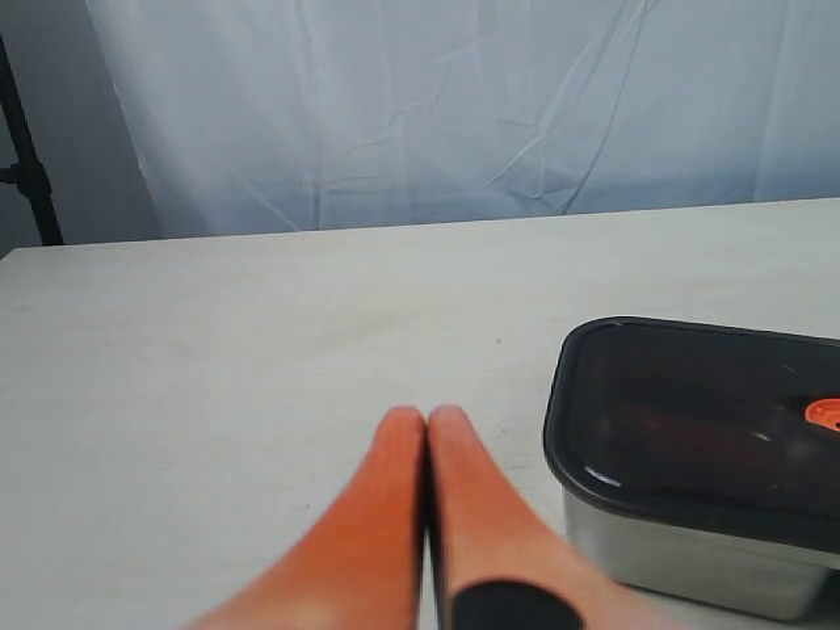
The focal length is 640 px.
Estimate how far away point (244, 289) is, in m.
0.59
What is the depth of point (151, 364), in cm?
49.5
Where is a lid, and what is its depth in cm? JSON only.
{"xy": [683, 361], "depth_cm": 33.5}
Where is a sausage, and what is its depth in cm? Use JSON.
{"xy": [696, 440], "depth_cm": 28.6}
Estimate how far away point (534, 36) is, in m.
0.65
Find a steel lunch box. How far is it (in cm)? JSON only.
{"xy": [683, 558], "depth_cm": 28.9}
